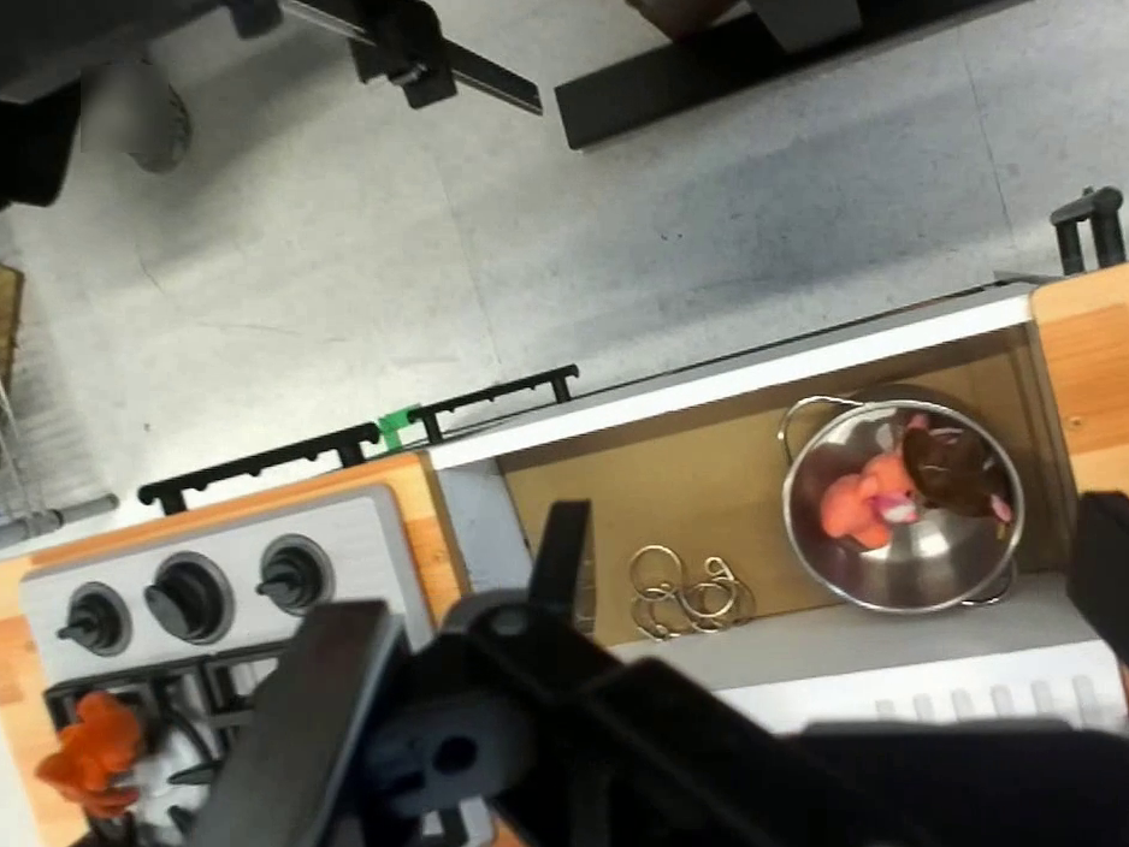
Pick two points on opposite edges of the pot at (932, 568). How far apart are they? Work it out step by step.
Real size ≈ 12.5 cm
Opposite edges: (781, 503), (1025, 509)
Size in the image = √((1025 − 781)² + (509 − 503)²) = 244 px
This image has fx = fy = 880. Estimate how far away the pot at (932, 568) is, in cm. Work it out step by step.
Distance from the camera = focal length × real size ÷ size in the image = 880 × 12.5 ÷ 244 = 45.1 cm
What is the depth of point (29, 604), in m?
0.572
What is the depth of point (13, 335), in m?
1.325
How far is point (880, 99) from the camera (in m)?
0.928
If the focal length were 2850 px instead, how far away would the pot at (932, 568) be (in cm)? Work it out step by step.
Distance from the camera = focal length × real size ÷ size in the image = 2850 × 12.5 ÷ 244 = 146.0 cm
